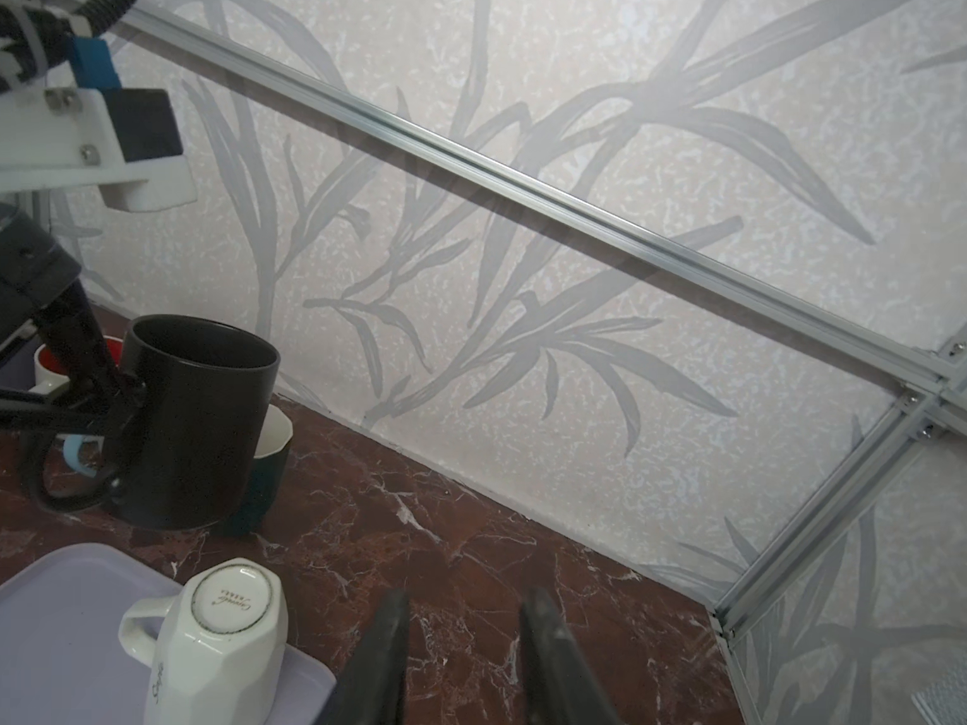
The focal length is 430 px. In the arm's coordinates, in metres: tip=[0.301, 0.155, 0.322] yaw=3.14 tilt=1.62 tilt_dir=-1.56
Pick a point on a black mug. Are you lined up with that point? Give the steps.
Black mug: pixel (198, 425)
Spot straight below the gripper: below the image
Error right in the image: about -0.119 m
Error up in the image: about 0.132 m
Image right, in the arm's axes = (cos(yaw), sin(yaw)) = (cos(3.14), sin(3.14)) = (-1.000, 0.002)
Image up, in the arm's axes = (-sin(yaw), cos(yaw)) = (-0.002, -1.000)
Move = error right * image right + error up * image up = -0.119 * (-1.000, 0.002) + 0.132 * (-0.002, -1.000) = (0.119, -0.132) m
New position = tip + move = (0.301, 0.155) + (0.119, -0.132) = (0.420, 0.023) m
Distance to move = sqrt(0.119^2 + (-0.132)^2) = 0.178 m
Lined up (within 0.02 m)? 0.178 >= 0.02, so no
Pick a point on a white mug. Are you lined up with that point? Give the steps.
White mug: pixel (216, 643)
Spot straight below the gripper: below the image
Error right in the image: about -0.085 m
Error up in the image: about 0.102 m
Image right, in the arm's axes = (cos(yaw), sin(yaw)) = (cos(3.14), sin(3.14)) = (-1.000, 0.002)
Image up, in the arm's axes = (-sin(yaw), cos(yaw)) = (-0.002, -1.000)
Move = error right * image right + error up * image up = -0.085 * (-1.000, 0.002) + 0.102 * (-0.002, -1.000) = (0.085, -0.102) m
New position = tip + move = (0.301, 0.155) + (0.085, -0.102) = (0.386, 0.053) m
Distance to move = sqrt(0.085^2 + (-0.102)^2) = 0.133 m
Lined up (within 0.02 m)? 0.133 >= 0.02, so no
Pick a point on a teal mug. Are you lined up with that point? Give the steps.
Teal mug: pixel (267, 479)
Spot straight below the gripper: below the image
Error right in the image: about -0.115 m
Error up in the image: about 0.264 m
Image right, in the arm's axes = (cos(yaw), sin(yaw)) = (cos(3.14), sin(3.14)) = (-1.000, 0.002)
Image up, in the arm's axes = (-sin(yaw), cos(yaw)) = (-0.002, -1.000)
Move = error right * image right + error up * image up = -0.115 * (-1.000, 0.002) + 0.264 * (-0.002, -1.000) = (0.114, -0.264) m
New position = tip + move = (0.301, 0.155) + (0.114, -0.264) = (0.415, -0.109) m
Distance to move = sqrt(0.114^2 + (-0.264)^2) = 0.288 m
Lined up (within 0.02 m)? 0.288 >= 0.02, so no
